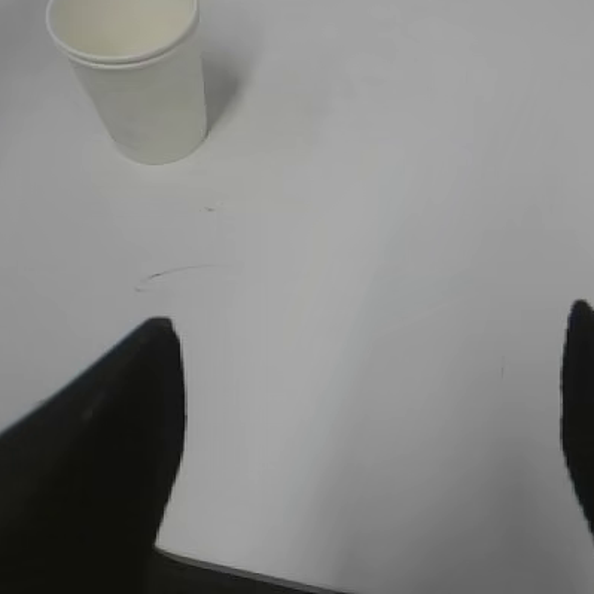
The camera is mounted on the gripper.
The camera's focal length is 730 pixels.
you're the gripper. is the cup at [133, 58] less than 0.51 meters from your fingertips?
Yes

